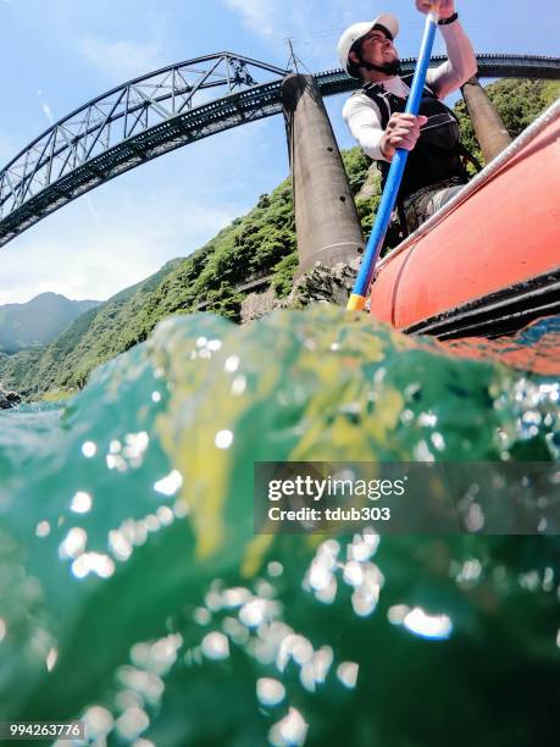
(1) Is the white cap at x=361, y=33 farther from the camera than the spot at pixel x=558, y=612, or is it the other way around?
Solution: The white cap at x=361, y=33.
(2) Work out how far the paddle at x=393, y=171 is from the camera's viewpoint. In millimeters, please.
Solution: 1536 mm.
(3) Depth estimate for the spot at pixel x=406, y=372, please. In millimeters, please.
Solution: 783 mm.
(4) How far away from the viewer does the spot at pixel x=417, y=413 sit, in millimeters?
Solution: 750 mm.
